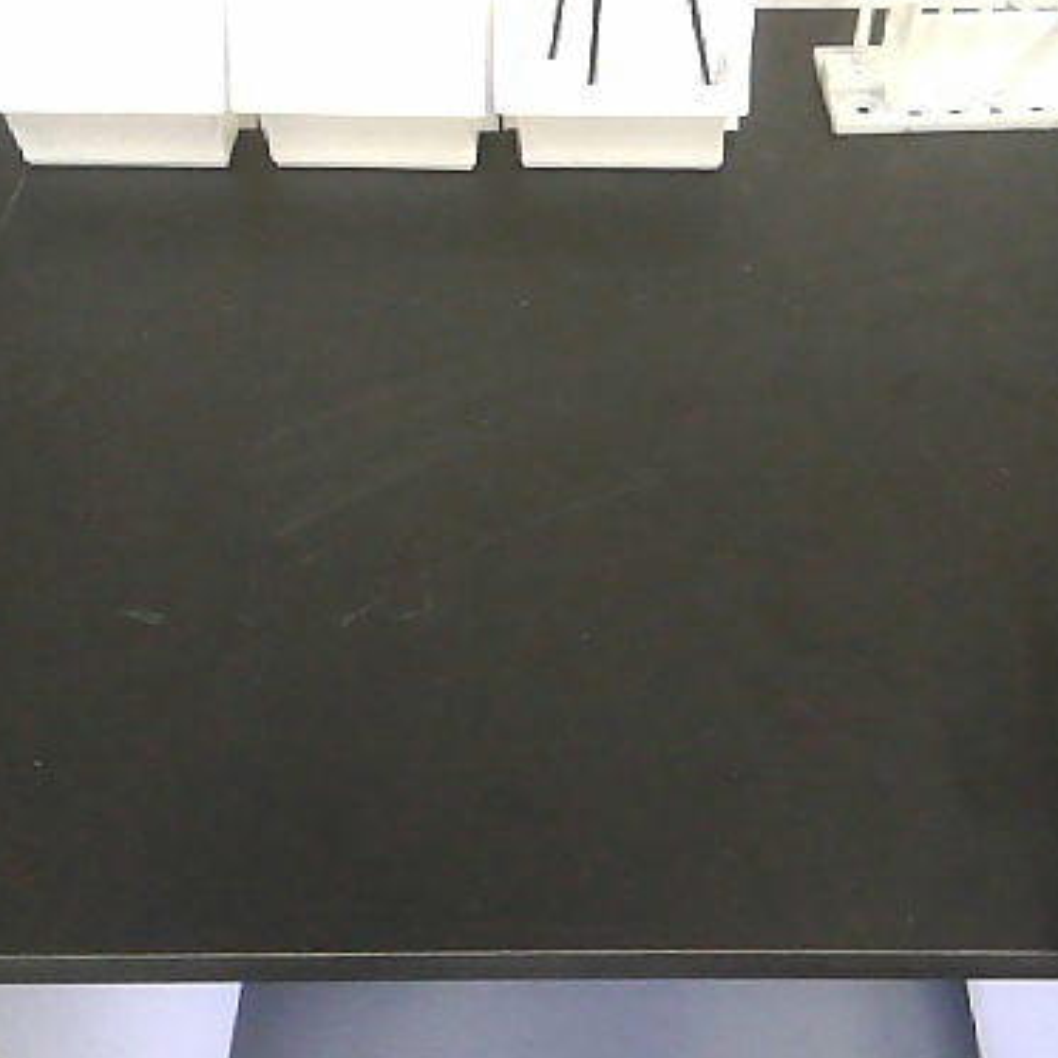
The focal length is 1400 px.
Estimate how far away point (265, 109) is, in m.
0.855
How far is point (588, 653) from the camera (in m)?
0.652
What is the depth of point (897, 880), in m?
0.575
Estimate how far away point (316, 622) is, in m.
0.662
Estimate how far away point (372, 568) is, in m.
0.687
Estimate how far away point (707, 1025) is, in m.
1.330
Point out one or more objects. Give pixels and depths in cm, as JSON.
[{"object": "white test tube rack", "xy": [982, 26], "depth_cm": 92.1}]
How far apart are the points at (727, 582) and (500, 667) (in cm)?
11.8
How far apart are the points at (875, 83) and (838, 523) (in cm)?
39.9
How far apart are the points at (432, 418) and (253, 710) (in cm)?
20.6
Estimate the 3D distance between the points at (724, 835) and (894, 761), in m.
0.084
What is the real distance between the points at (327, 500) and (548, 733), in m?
0.187
